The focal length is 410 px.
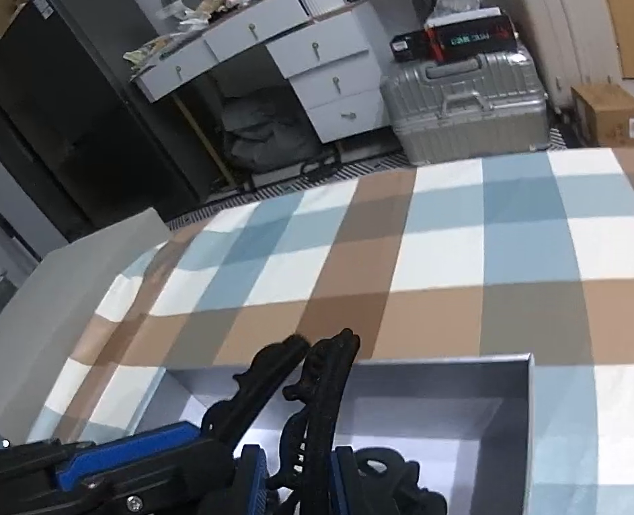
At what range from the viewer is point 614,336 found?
17.6 centimetres

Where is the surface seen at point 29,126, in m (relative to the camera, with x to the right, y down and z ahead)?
(-1.593, -0.856, 1.888)

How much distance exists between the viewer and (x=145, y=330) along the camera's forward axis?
0.382 metres

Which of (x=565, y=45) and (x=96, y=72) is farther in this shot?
(x=96, y=72)

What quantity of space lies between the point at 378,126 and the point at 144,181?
117.9 centimetres

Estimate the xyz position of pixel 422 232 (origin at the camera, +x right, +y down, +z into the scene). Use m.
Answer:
(0.080, -0.021, 0.313)

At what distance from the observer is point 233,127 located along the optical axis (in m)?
1.775

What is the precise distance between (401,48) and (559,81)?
1.683ft

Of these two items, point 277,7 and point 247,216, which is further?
point 277,7

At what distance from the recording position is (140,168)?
1.889 meters

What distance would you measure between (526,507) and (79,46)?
2021 millimetres

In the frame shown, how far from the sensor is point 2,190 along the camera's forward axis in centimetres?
231.9

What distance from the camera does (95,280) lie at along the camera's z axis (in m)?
0.452

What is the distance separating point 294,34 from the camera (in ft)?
4.328

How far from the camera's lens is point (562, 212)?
0.869 ft

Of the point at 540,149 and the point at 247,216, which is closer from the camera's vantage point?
the point at 247,216

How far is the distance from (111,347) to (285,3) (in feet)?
4.275

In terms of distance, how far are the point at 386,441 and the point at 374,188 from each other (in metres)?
0.266

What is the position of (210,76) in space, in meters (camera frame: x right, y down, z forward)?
(-0.525, -0.958, 1.958)

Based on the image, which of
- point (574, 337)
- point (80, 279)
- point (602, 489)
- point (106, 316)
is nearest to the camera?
point (602, 489)

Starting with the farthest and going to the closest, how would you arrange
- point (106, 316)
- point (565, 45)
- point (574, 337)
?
point (565, 45) → point (106, 316) → point (574, 337)

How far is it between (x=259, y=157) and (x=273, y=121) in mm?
175

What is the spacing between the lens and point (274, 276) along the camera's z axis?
0.352m
